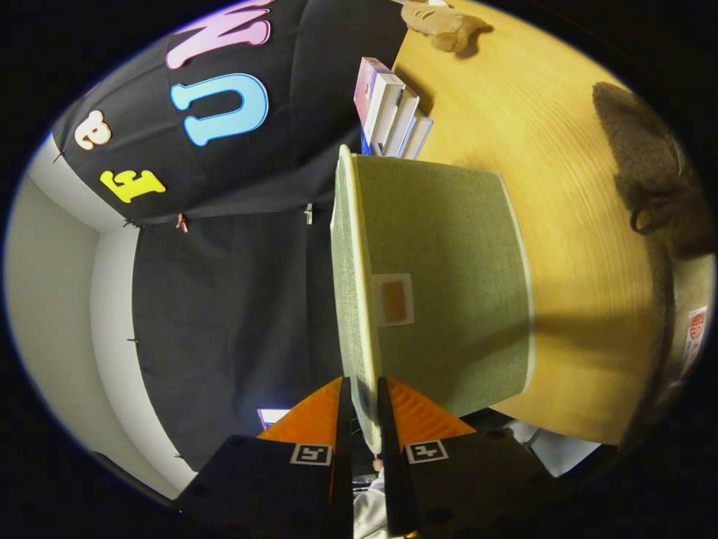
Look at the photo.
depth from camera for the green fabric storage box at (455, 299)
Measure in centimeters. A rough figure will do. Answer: 18 centimeters
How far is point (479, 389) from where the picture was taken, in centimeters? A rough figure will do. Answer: 17 centimeters
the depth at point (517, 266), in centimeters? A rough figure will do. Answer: 19 centimeters
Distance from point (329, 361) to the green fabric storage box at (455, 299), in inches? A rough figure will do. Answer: 37 inches
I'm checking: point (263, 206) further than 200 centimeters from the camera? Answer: no
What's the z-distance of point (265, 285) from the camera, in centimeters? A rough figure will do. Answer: 105 centimeters
